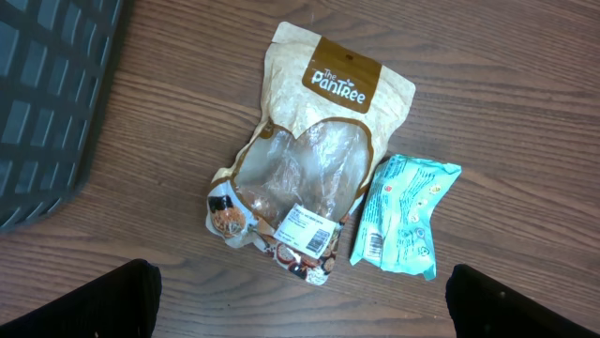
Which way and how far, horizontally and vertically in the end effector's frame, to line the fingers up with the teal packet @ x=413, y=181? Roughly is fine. right by 0.11 metres, then down by 0.06 metres
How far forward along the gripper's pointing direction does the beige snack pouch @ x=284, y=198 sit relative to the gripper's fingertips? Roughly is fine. roughly 0.16 metres
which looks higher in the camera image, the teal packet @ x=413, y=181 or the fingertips the teal packet @ x=413, y=181
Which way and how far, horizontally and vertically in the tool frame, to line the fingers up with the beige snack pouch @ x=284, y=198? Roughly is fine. left by 0.01 metres, then down by 0.07 metres
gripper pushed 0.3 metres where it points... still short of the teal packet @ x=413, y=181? no
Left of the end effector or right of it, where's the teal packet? right
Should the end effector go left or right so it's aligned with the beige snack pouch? left
